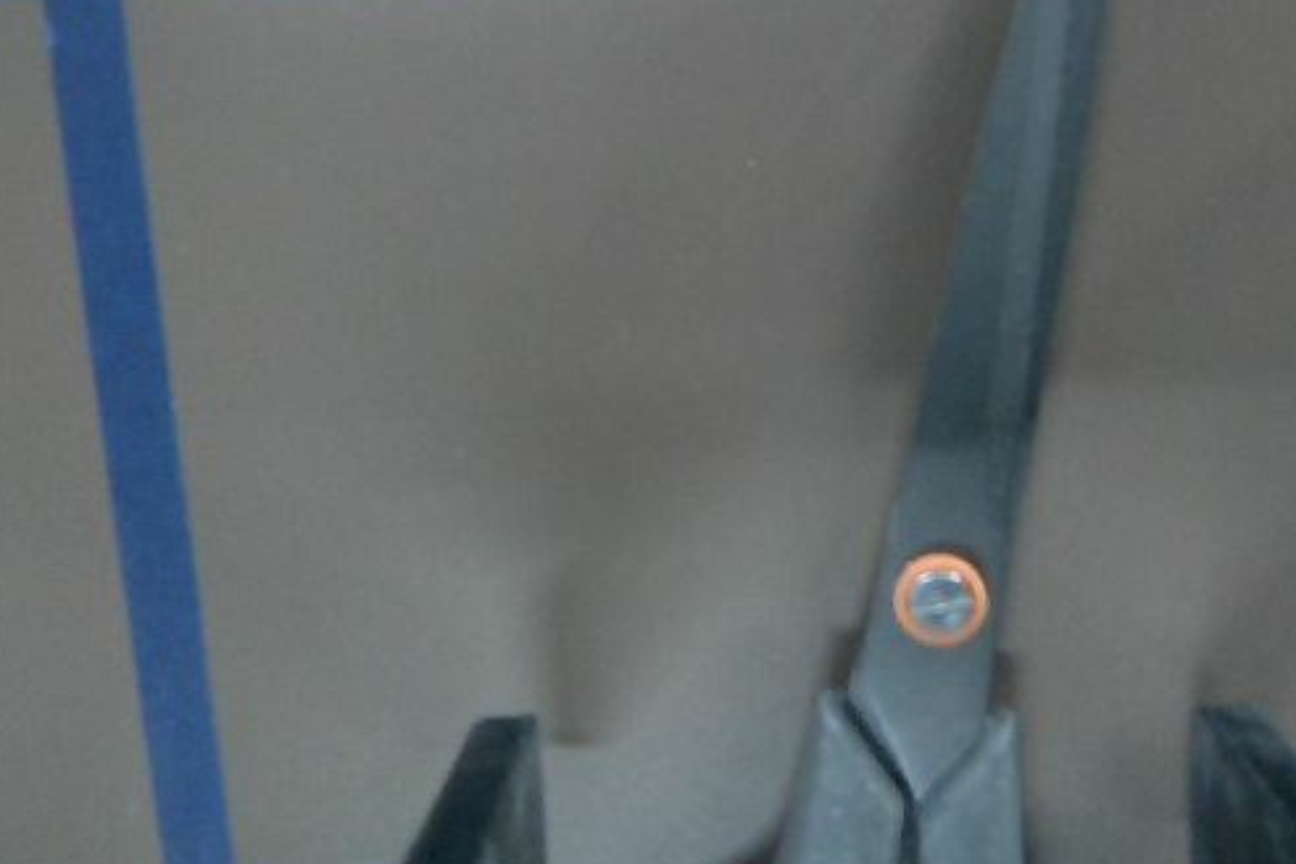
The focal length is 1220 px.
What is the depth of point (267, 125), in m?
0.143
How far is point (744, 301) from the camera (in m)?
0.142
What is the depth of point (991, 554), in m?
0.140
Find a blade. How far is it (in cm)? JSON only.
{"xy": [918, 694], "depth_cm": 14.3}
